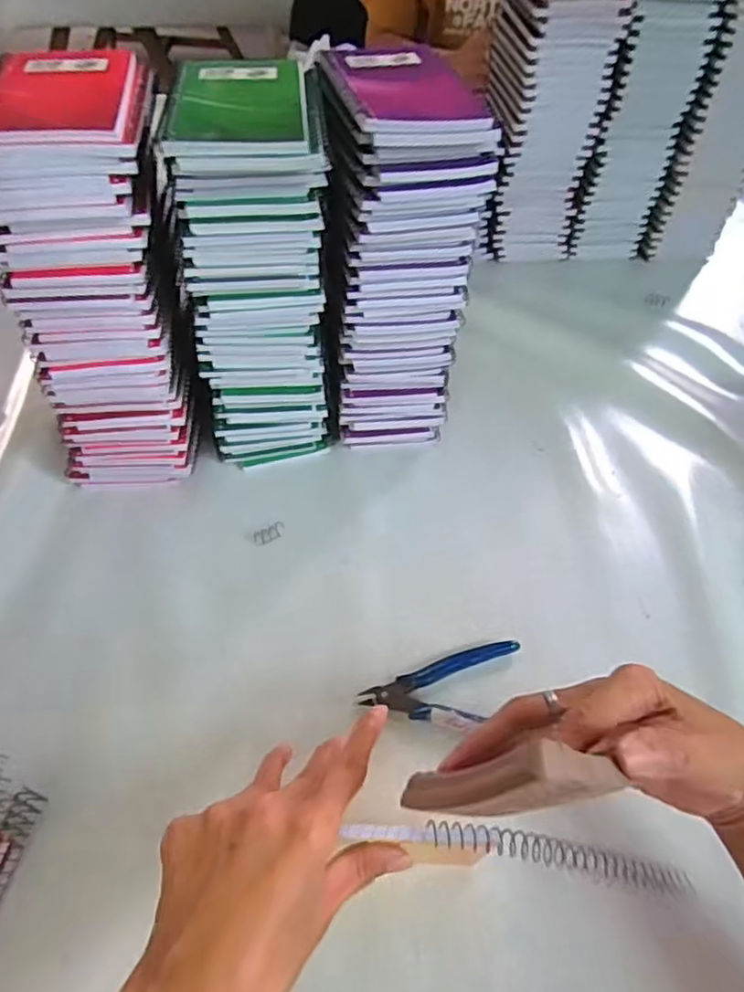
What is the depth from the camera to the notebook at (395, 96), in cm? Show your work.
Edges: (319, 63), (491, 129)
Real span across the line of sight ~ 12.0 cm
Span in pixels = sqrt((491 - 319)**2 + (129 - 63)**2) = 184 px
Focal length ~ 640 px
Depth = focal length * real span / span in pixels = 640 * 12.0 / 184 = 41.7 cm
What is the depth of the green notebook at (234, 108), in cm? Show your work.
Edges: (165, 111), (307, 108)
Real span across the line of sight ~ 8.6 cm
Span in pixels = sqrt((307 - 165)**2 + (111 - 108)**2) = 142 px
Depth = focal length * real span / span in pixels = 640 * 8.6 / 142 = 38.8 cm
